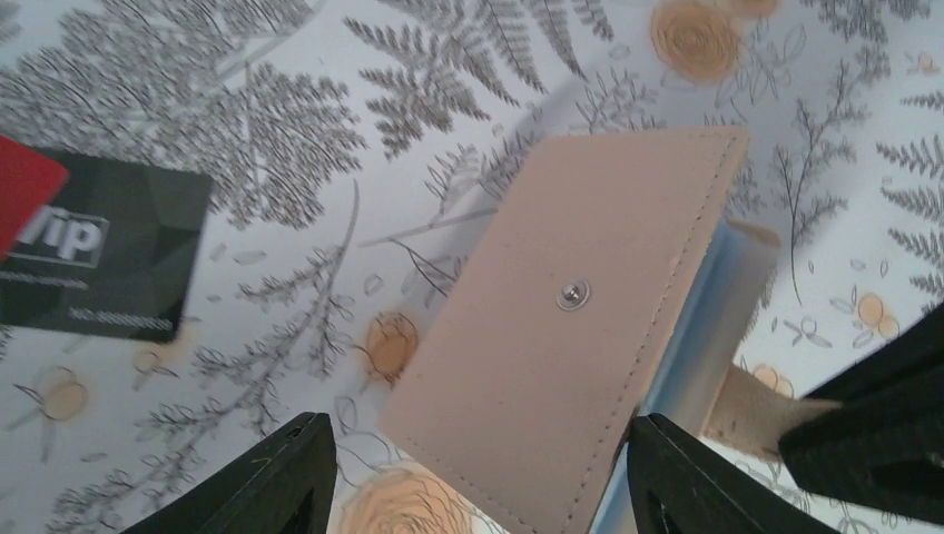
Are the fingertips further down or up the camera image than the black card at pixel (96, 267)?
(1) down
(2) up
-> 1
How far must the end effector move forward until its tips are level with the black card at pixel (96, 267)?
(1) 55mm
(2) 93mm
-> 1
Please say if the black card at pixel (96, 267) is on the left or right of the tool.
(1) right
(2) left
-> 2
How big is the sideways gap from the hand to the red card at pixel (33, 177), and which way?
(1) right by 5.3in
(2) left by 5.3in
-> 2
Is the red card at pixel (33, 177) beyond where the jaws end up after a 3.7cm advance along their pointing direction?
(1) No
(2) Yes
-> 2
